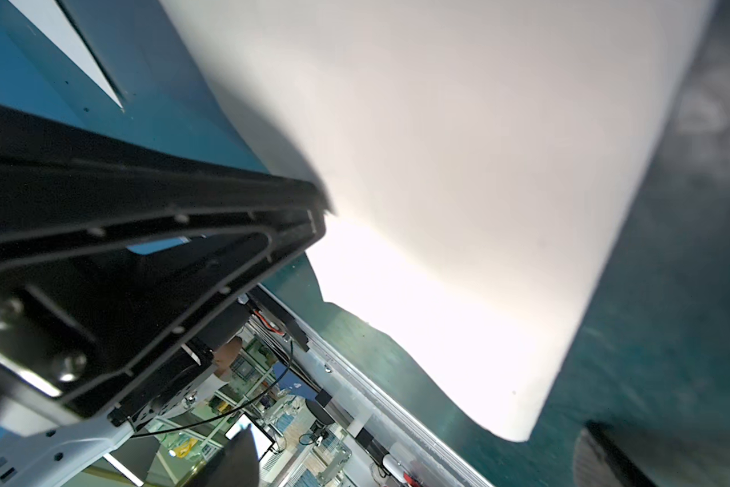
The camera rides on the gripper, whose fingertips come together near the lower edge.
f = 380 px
- Are my finger tips less than 5 centimeters off from the paper at (463, 79)? (yes/no)
- no
